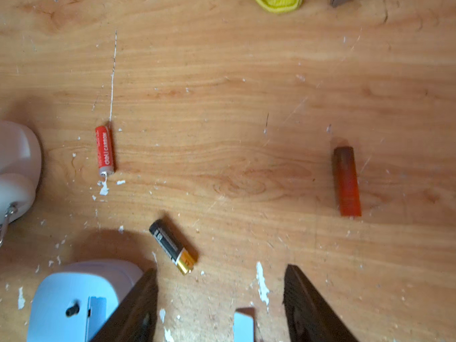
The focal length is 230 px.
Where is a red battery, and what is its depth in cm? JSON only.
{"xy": [104, 151], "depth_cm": 22.8}
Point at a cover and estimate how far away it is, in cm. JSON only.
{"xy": [244, 330], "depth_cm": 17.2}
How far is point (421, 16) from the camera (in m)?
0.183
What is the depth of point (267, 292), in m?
0.175
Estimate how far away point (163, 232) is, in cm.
19.4
